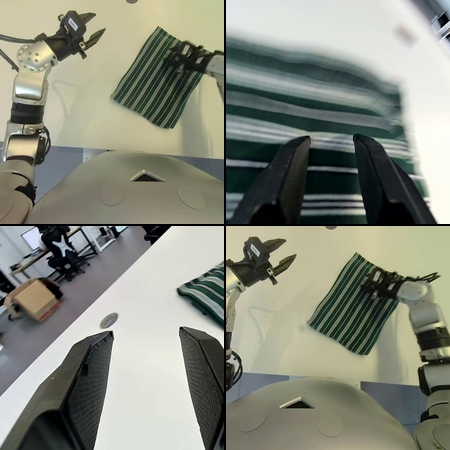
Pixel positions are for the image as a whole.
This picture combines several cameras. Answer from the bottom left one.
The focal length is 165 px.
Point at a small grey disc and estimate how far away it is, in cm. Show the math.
Location: (109, 320)
Endpoints: (101, 328), (116, 312)
Apparent size = sqrt((116 - 101)^2 + (328 - 312)^2) = 22 px
True size: about 5.9 cm
Distance from the camera = focal length * true size / apparent size = 165 * 5.9 / 22 = 44.3 cm
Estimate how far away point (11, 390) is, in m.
0.41
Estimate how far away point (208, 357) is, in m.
0.06
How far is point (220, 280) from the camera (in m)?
0.33
